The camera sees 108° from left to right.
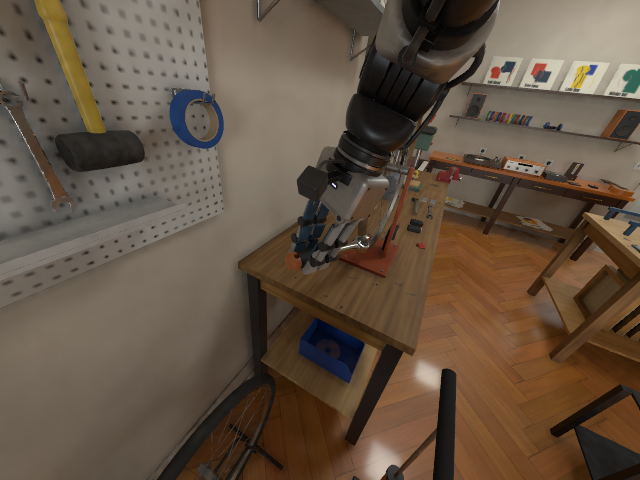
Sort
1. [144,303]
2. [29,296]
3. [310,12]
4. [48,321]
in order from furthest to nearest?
1. [310,12]
2. [144,303]
3. [48,321]
4. [29,296]

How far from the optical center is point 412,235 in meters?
1.24

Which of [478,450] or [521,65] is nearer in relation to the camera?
[478,450]

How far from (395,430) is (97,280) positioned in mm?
1457

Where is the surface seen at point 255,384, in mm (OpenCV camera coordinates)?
(-219, 491, 796)

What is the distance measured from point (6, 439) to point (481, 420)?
1.85 m

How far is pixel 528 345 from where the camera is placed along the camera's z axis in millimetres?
1784

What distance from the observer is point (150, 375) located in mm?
721

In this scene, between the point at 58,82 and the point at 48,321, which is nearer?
the point at 58,82

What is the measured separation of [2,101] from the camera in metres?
0.30

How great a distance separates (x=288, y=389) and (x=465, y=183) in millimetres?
3789

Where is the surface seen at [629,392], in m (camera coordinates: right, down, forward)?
(1.347, 0.664, 1.021)

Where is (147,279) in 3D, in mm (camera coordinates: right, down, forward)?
(-445, 102, 606)

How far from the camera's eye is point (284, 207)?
1075 millimetres

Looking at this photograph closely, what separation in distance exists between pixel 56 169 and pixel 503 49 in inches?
167.82

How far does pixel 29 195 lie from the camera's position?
1.193 ft

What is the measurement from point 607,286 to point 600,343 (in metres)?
0.44

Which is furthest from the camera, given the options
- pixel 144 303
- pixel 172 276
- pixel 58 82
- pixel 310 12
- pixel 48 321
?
pixel 310 12

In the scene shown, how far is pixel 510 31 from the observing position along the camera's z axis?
2.77 meters

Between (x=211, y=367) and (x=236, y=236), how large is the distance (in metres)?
0.59

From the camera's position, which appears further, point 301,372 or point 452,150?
point 452,150

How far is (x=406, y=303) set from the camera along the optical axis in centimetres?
82.0

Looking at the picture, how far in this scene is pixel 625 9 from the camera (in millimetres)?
2358
